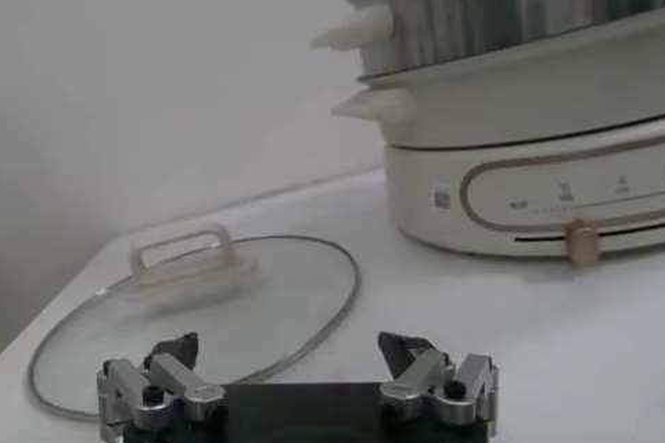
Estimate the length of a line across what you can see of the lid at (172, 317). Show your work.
Actual span ≈ 29.2 cm
Endpoints: (37, 348), (358, 276)
Apparent span = √((358 − 37)² + (348 − 276)²) = 329 px
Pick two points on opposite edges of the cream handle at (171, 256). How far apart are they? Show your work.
Actual span ≈ 9.4 cm
Endpoints: (130, 267), (232, 242)
Apparent span = √((232 − 130)² + (267 − 242)²) = 105 px
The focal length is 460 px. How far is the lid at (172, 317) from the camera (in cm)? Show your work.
Depth = focal length × actual span / apparent span = 460 × 29.2 / 329 = 40.8 cm
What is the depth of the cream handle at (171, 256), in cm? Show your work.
Depth = focal length × actual span / apparent span = 460 × 9.4 / 105 = 41.2 cm
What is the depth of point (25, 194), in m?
0.74
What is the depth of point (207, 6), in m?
0.65
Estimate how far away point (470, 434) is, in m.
0.14
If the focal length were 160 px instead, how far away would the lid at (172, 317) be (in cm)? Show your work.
Depth = focal length × actual span / apparent span = 160 × 29.2 / 329 = 14.2 cm
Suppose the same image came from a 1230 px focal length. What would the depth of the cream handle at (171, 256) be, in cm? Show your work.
Depth = focal length × actual span / apparent span = 1230 × 9.4 / 105 = 110.1 cm
